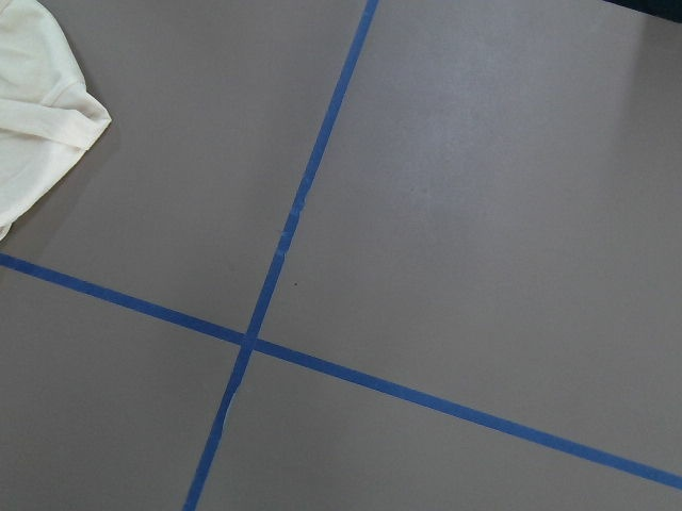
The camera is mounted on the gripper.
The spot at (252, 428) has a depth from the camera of 39.3cm.
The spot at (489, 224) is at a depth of 42.4cm.
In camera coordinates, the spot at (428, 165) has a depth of 43.2cm.
